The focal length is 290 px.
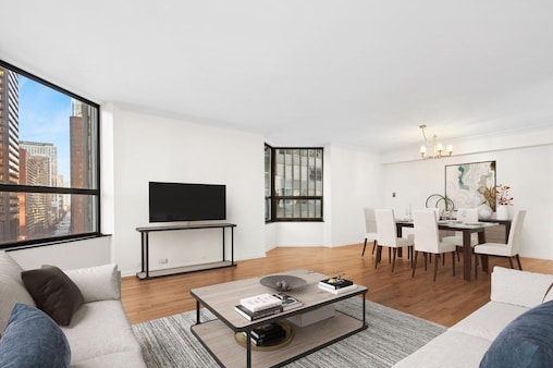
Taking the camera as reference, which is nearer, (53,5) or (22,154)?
(53,5)

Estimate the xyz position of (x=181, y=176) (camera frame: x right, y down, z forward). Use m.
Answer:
(-1.49, -0.09, 4.59)

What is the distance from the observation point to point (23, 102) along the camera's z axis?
10.6 feet

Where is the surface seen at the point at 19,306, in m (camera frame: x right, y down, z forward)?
(-1.03, 0.49, 1.14)

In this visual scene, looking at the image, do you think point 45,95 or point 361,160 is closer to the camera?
point 45,95

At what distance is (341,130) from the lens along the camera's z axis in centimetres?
555

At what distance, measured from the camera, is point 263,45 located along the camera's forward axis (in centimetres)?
263

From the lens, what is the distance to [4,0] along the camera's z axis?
212cm

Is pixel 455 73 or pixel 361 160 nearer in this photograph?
pixel 455 73

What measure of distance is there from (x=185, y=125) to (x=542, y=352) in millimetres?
4664

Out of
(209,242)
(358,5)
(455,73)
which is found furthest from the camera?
(209,242)

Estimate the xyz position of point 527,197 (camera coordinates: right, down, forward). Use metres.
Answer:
(4.67, 0.27, 5.37)

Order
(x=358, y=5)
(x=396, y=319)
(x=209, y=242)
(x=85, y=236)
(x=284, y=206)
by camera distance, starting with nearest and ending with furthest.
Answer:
(x=358, y=5)
(x=396, y=319)
(x=85, y=236)
(x=209, y=242)
(x=284, y=206)

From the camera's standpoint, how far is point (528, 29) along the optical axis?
7.83ft

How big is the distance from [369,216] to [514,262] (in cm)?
258

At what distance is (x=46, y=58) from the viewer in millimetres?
2912

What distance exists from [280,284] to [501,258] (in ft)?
17.5

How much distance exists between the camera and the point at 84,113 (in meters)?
4.03

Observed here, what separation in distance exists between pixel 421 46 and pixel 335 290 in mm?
2209

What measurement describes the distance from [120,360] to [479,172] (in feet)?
22.5

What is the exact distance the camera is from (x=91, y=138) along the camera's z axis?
414cm

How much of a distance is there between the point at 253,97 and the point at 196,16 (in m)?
1.63

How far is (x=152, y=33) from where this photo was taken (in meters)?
2.45
